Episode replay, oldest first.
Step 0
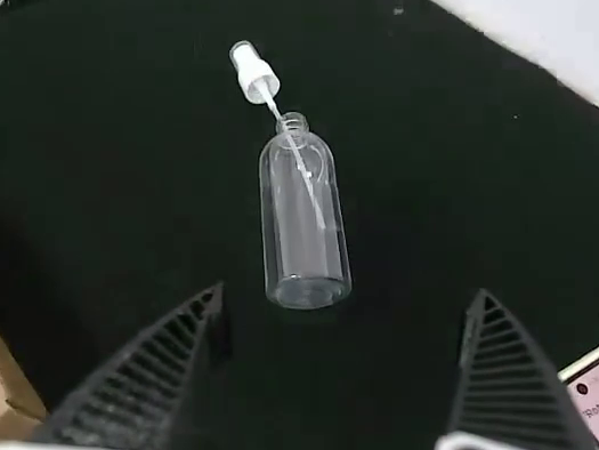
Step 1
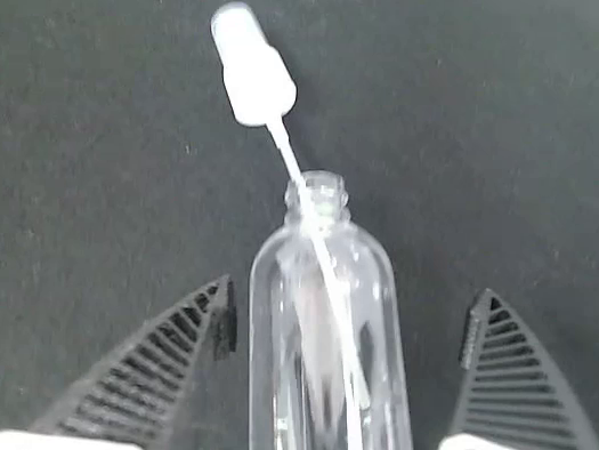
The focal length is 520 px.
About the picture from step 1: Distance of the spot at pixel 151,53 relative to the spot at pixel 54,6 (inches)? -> 1.9 in
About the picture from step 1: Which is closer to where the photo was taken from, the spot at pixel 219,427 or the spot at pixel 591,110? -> the spot at pixel 219,427
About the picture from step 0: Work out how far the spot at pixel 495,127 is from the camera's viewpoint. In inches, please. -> 12.8 in
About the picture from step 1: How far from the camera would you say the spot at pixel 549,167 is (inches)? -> 7.7 in
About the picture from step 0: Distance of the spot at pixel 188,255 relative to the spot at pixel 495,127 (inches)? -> 8.0 in
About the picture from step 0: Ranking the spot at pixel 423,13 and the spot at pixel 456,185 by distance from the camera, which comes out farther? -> the spot at pixel 423,13
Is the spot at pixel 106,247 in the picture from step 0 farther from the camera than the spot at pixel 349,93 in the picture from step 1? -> yep
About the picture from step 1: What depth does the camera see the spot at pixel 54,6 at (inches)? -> 8.1 in
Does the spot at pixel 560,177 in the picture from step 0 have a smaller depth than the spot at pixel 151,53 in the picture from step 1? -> nope
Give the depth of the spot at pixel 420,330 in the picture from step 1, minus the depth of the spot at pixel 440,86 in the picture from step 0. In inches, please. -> -6.2 in
